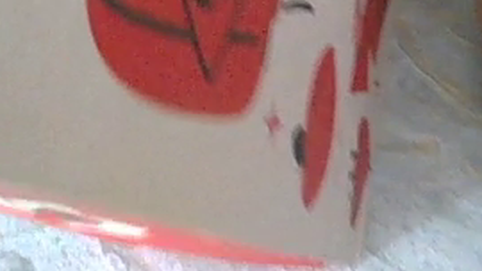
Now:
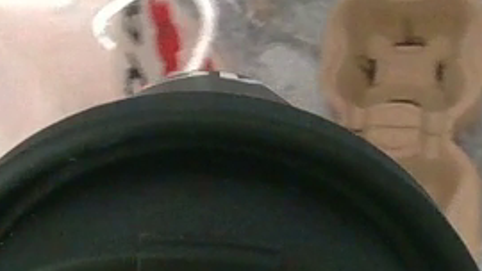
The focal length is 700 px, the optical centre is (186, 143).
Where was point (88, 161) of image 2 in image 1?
moved
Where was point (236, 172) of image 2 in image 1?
moved
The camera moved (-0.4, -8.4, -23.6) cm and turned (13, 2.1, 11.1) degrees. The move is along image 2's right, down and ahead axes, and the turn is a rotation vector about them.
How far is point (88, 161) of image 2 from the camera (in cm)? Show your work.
Match in image 1: it moved, so can't triangulate
Estimated depth ~ 8.8 cm
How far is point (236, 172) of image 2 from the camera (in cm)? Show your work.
Match in image 1: it moved, so can't triangulate
Estimated depth ~ 8.8 cm
